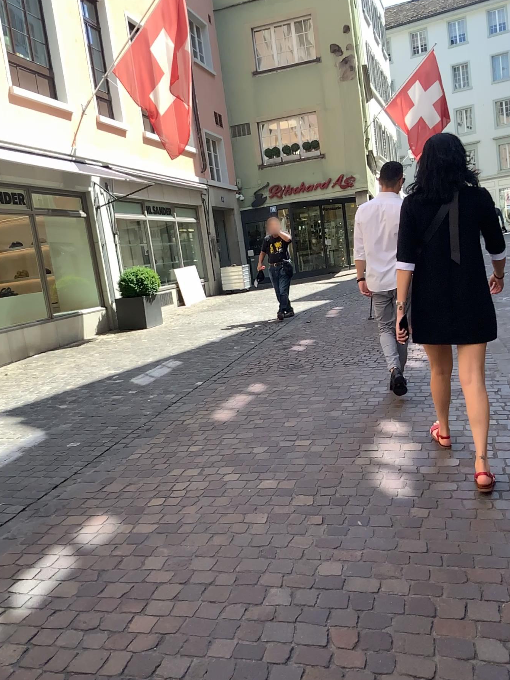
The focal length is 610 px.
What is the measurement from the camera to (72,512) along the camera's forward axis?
330 cm

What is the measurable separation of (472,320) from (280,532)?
136cm

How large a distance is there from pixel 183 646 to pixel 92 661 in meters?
0.31

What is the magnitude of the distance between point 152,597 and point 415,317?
71.4 inches

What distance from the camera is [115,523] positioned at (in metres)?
3.07

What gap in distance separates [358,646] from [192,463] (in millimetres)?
2030

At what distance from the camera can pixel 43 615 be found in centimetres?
233

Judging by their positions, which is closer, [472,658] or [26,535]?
[472,658]

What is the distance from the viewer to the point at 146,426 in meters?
4.79

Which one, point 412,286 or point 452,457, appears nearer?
point 412,286

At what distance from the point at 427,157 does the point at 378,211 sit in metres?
1.55

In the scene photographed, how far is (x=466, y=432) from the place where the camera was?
3559 mm

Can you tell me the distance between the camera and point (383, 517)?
2.77m

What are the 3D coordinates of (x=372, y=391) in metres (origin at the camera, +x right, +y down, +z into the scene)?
(0.95, 0.42, 4.92)

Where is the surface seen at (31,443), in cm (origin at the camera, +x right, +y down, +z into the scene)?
(-172, 80, 470)

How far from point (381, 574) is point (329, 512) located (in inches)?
23.4

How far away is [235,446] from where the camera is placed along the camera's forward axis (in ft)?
13.2

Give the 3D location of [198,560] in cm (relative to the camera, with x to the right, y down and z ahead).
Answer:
(-24, 94, 258)

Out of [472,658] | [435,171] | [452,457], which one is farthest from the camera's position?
[452,457]

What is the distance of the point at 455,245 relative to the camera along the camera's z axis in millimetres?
2959

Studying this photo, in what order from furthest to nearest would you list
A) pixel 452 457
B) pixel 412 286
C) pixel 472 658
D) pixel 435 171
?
1. pixel 452 457
2. pixel 412 286
3. pixel 435 171
4. pixel 472 658

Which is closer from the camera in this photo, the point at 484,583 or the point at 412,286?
the point at 484,583

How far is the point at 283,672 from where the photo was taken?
183 centimetres
